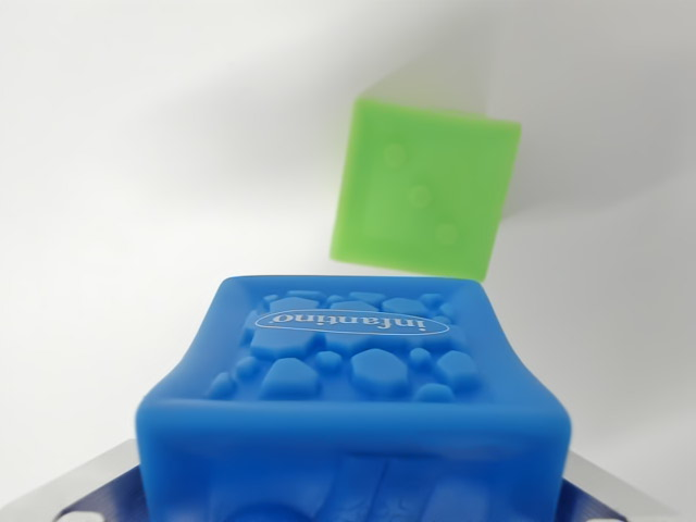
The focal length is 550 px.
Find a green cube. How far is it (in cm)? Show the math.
Position in the image: (426, 196)
Edge pixels: (342, 173), (504, 200)
Span in the image = √((504 - 342)² + (200 - 173)²) = 164 px
Real span ≈ 5.5 cm
Depth = focal length × real span / span in the image = 550 × 5.5 / 164 = 18.4 cm
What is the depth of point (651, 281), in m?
0.24
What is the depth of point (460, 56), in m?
0.22
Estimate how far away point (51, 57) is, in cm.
22.1
